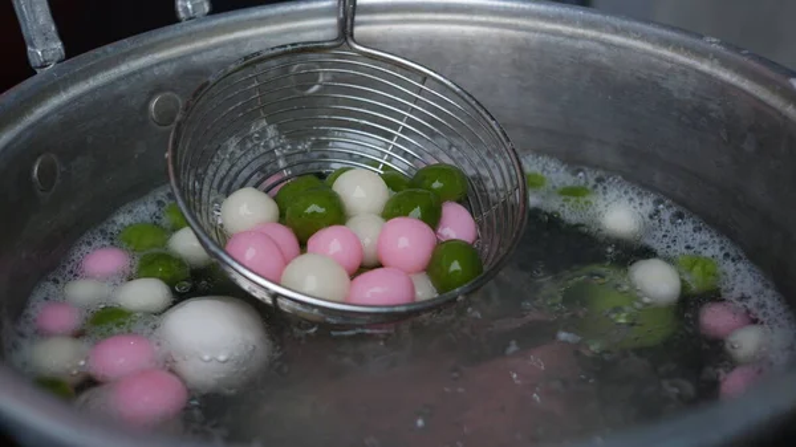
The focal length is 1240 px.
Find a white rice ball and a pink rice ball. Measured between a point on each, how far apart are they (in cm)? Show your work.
White rice ball: at (215, 342), depth ≈ 42.8 cm
Pink rice ball: at (147, 398), depth ≈ 41.1 cm
Gap in the image plane ≈ 2.6 cm
Depth gap = 42.8 - 41.1 = 1.7 cm
Total distance = √(gap in the image plane² + depth gap²) = √(2.6² + 1.7²) = 3.1 cm
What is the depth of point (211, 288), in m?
0.468
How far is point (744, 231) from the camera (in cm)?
48.8
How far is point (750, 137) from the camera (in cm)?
46.8
